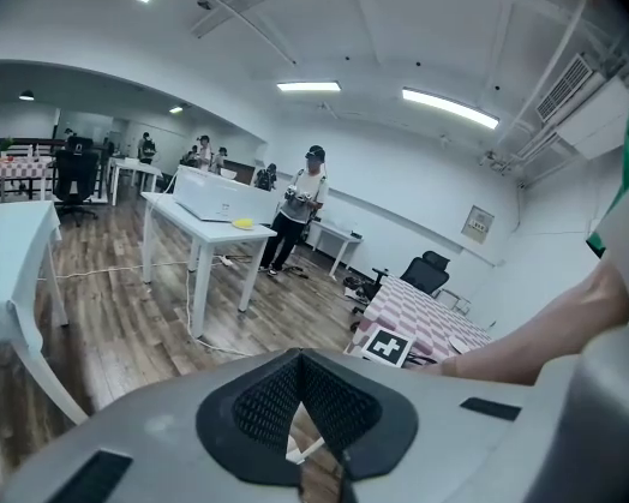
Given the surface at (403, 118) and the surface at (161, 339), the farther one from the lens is the surface at (403, 118).
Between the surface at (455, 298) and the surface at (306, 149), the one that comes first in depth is the surface at (455, 298).
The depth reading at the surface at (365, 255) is 11.9 ft.
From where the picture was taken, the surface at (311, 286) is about 8.0 ft away.
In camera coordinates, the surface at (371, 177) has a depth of 11.2 ft.
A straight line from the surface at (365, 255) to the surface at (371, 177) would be 5.1 ft long.
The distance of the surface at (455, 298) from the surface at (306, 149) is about 14.1 ft.
